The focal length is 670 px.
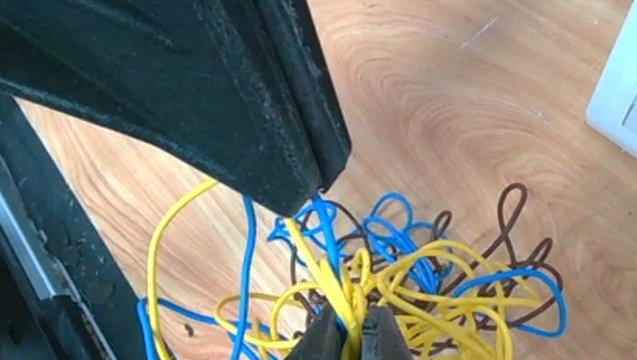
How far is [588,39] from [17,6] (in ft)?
0.793

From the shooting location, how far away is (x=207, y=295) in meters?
0.329

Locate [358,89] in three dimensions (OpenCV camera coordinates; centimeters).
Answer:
(2.1, -4.4, 33.4)

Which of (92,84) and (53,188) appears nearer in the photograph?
(92,84)

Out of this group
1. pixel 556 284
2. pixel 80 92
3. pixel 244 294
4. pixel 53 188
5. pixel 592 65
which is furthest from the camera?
pixel 53 188

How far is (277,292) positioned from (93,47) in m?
0.210

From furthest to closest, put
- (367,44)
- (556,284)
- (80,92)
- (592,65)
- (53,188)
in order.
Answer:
(53,188)
(367,44)
(592,65)
(556,284)
(80,92)

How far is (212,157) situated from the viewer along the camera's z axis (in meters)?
0.122

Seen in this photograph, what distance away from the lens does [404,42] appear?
0.332 meters

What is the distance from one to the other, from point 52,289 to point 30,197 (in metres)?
0.072

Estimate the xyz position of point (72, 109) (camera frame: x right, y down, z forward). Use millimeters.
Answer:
(-41, -12, 118)

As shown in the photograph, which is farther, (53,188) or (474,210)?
(53,188)

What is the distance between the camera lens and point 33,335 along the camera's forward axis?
359 millimetres

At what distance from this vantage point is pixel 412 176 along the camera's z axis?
302 millimetres

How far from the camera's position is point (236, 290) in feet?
1.055

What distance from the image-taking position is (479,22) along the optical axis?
1.037ft

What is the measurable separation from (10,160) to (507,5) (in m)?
0.317

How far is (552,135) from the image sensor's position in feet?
0.912

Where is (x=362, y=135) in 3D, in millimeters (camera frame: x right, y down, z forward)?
(22, -21, 323)

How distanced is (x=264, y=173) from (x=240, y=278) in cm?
21.2

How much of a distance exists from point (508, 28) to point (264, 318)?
0.175 meters

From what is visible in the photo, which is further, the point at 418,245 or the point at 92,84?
the point at 418,245

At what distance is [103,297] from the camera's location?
37.1cm
